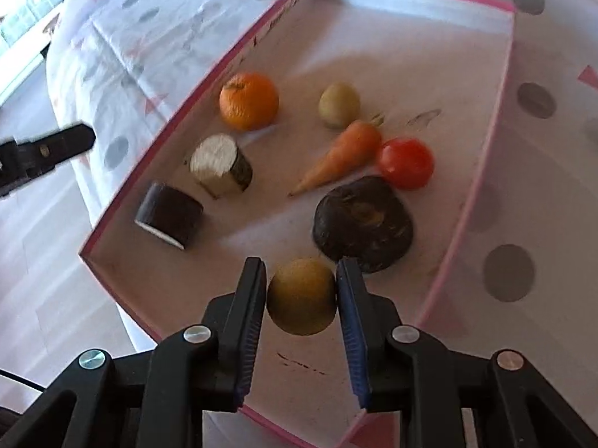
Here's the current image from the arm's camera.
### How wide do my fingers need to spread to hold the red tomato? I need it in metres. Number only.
0.03

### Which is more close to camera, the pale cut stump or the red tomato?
red tomato

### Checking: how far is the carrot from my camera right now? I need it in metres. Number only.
0.19

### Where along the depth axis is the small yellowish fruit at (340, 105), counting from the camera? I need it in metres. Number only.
0.20

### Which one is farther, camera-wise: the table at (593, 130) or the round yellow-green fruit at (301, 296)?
table

